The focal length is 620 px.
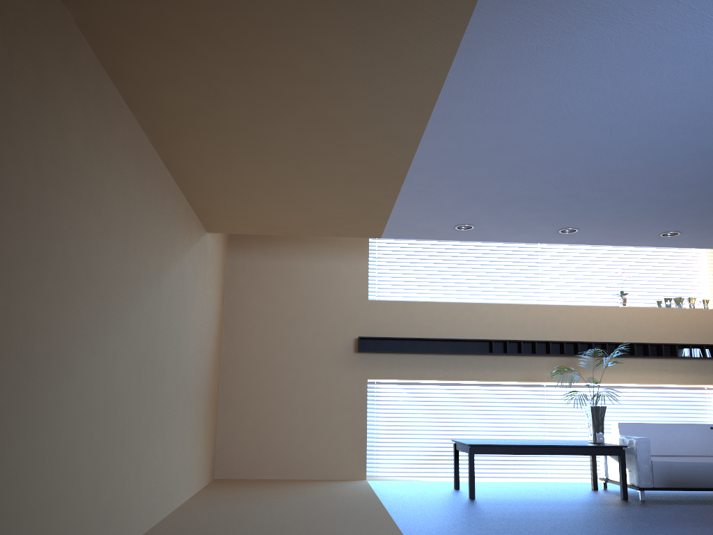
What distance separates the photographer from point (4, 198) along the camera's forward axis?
8.58 ft

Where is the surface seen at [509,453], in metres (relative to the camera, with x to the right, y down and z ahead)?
(1.77, 1.97, 7.17)

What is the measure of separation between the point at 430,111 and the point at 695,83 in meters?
1.65

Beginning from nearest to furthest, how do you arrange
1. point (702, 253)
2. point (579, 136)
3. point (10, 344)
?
1. point (10, 344)
2. point (579, 136)
3. point (702, 253)

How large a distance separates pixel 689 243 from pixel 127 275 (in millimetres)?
6548

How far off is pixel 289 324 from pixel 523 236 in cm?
354

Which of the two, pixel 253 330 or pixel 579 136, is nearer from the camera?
pixel 579 136

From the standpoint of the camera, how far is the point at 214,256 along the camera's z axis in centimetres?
794

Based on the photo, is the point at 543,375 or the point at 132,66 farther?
the point at 543,375

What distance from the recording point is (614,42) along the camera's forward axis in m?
3.40

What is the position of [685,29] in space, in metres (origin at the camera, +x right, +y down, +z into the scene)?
(1.75, -1.35, 3.28)

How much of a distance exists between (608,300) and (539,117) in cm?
620

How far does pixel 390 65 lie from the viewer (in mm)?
3667

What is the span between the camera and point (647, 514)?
6171 millimetres

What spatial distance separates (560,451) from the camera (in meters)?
7.21

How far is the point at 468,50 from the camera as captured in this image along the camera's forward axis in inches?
138

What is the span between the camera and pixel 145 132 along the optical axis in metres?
4.65

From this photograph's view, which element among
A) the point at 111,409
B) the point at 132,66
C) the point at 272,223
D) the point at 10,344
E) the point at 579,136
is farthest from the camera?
the point at 272,223

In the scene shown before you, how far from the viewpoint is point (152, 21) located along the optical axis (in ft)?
10.7

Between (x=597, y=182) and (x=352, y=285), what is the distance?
4.29m

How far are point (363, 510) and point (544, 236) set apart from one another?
374cm

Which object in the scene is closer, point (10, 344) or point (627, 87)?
point (10, 344)

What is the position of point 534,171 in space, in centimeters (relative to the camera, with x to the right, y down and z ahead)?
(153, -96, 531)
